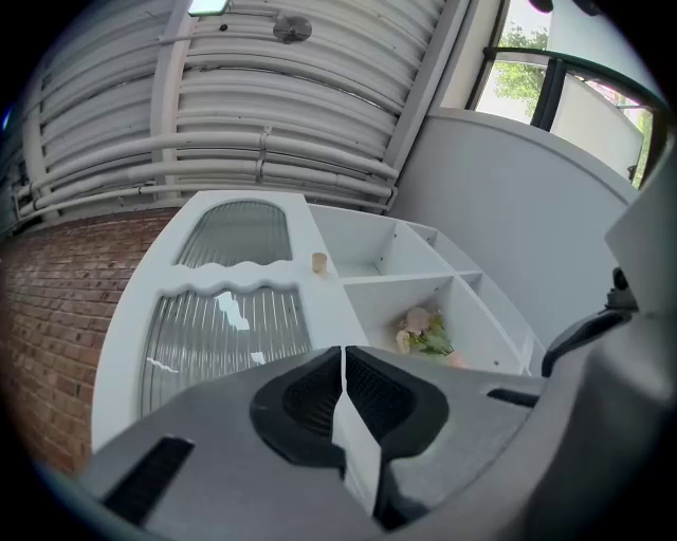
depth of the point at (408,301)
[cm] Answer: about 42.3 centimetres
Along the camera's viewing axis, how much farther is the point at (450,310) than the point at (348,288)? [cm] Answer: about 15.6 centimetres
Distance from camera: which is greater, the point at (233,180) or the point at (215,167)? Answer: the point at (233,180)
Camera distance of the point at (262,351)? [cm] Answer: about 14.1 centimetres
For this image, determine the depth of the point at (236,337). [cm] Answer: about 13.9 centimetres
